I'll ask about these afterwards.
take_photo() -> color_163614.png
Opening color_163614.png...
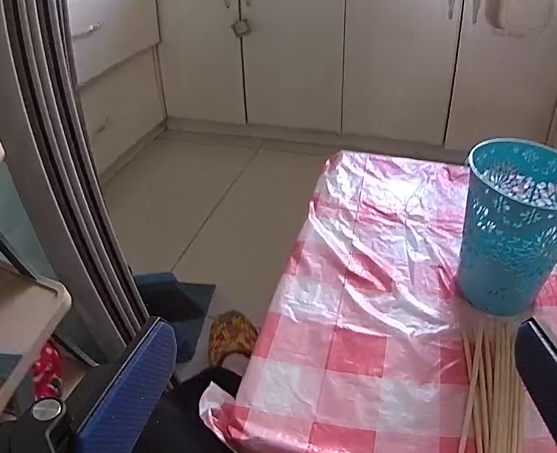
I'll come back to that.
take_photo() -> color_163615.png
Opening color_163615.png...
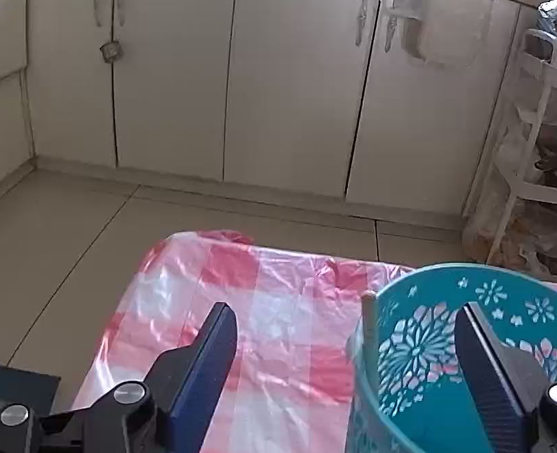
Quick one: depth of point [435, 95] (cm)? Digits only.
100.7

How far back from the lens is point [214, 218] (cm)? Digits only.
124.1

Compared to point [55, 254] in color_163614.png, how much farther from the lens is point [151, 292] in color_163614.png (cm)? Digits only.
30.2

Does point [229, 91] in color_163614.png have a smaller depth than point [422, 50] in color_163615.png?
nope

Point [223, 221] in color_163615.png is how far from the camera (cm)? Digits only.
123.6

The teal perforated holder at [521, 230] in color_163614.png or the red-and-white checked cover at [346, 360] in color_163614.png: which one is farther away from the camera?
red-and-white checked cover

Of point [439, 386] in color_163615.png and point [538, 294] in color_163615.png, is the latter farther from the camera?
nope

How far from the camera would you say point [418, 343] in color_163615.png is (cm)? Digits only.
21.9

